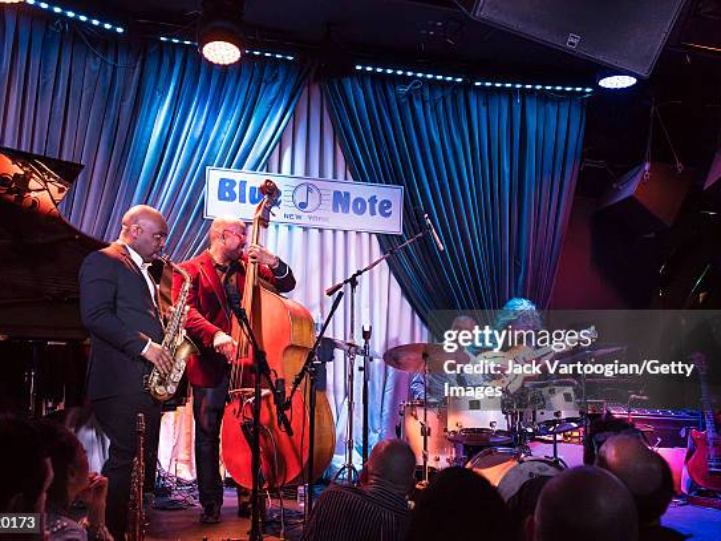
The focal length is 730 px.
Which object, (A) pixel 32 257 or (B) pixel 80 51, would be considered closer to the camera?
(A) pixel 32 257

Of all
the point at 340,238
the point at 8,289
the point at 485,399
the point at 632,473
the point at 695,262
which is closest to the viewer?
the point at 632,473

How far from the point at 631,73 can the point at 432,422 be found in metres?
3.30

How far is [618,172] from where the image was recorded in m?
9.00

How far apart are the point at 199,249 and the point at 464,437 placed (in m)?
3.01

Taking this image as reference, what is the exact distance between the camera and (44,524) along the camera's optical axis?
1.68 m

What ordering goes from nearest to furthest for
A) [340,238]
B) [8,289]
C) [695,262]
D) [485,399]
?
[8,289]
[485,399]
[340,238]
[695,262]

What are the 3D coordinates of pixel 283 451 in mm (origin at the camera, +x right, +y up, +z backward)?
(-484, -1136, -4566)

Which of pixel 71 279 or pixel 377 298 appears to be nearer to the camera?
pixel 71 279

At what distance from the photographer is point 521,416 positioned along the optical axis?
5.65 metres

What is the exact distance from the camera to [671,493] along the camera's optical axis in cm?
224

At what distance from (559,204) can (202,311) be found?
466 centimetres

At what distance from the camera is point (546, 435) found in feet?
19.9

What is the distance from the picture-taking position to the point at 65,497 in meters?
2.22

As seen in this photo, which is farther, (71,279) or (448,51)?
(448,51)

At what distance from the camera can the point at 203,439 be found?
491 cm

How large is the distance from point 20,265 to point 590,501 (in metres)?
3.95

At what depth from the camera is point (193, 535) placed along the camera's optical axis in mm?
4515

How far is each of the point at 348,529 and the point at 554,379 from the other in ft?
14.2

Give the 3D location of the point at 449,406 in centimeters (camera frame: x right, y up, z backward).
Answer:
(77, -118, -633)

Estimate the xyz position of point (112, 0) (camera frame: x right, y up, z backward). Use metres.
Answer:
(-2.29, 2.48, -6.68)

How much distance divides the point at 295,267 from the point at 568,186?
329cm

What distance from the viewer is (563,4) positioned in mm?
4691
